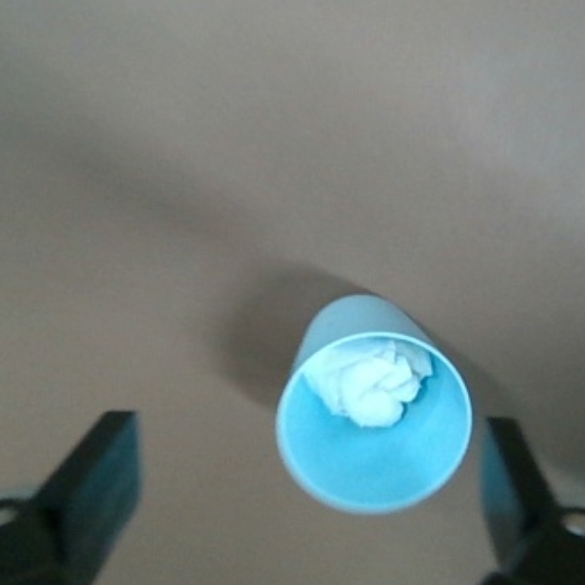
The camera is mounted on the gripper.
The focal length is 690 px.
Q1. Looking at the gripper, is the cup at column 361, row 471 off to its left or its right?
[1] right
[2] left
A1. [1]

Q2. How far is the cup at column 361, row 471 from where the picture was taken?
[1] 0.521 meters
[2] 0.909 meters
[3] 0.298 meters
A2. [3]

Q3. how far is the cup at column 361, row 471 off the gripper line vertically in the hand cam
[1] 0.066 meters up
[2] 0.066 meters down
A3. [2]

